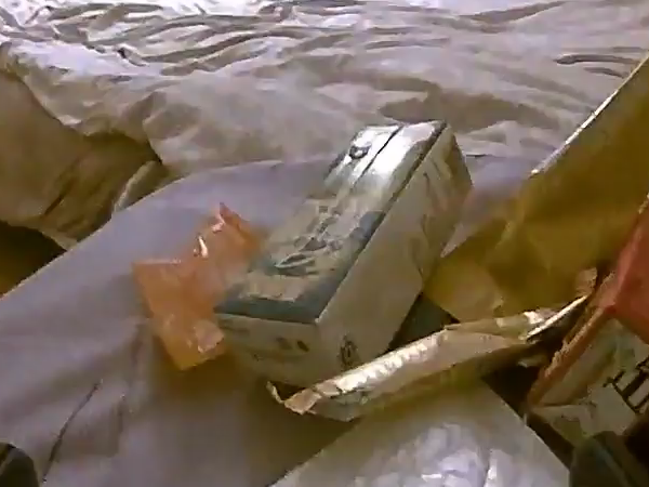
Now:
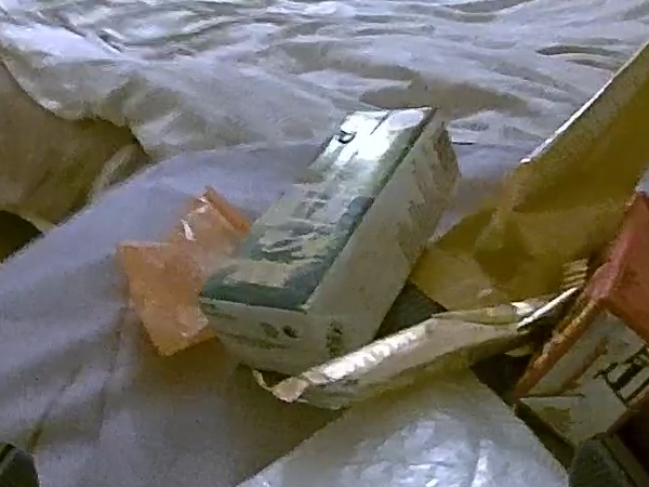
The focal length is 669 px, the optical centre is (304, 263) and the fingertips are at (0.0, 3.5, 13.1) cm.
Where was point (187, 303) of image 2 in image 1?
[203, 319]
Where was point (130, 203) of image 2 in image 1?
[146, 221]
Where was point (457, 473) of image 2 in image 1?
[467, 482]
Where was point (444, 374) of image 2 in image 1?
[454, 385]
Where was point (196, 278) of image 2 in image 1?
[212, 294]
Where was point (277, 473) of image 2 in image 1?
[291, 484]
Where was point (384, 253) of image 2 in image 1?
[396, 267]
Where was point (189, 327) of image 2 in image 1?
[205, 342]
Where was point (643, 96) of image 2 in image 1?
out of view
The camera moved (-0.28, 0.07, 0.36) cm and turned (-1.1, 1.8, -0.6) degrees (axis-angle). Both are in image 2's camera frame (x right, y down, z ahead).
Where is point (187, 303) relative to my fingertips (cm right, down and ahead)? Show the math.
Match in image 1: (203, 319)
Lens distortion: small
Corrected for the turn = (203, 319) rotated by (1.1, -1.8, 0.6) degrees = (181, 305)
Shift in x = 181 - 187 = -6 px, too small to triangulate
Estimated depth ≈ 25.0 cm
Right of the camera = (x - centre x) · depth / focal length = (187 - 304) · 25.0 / 669 = -4.4 cm
Down from the camera = (y - centre y) · depth / focal length = (303 - 263) · 25.0 / 669 = 1.5 cm
From the fingertips = (right, down, depth) - fingertips = (-4.4, 1.5, 25.0) - (0.0, 3.5, 13.1) = (-4.4, -2.0, 11.9) cm
Would closing now pinch that exact spot? no
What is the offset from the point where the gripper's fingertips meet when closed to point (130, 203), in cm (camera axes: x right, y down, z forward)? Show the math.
Match in image 1: (146, 221)
Lens distortion: small
Corrected for the turn = (146, 221) rotated by (1.1, -1.8, 0.6) degrees = (124, 206)
Shift in x = 124 - 130 = -6 px, too small to triangulate
Estimated depth ≈ 33.4 cm
Right of the camera ≈ -8.9 cm
Down from the camera ≈ -3.0 cm
From the fingertips = (right, down, depth) - fingertips = (-8.9, -3.0, 33.4) - (0.0, 3.5, 13.1) = (-8.9, -6.5, 20.3) cm
Would closing now pinch that exact spot? no
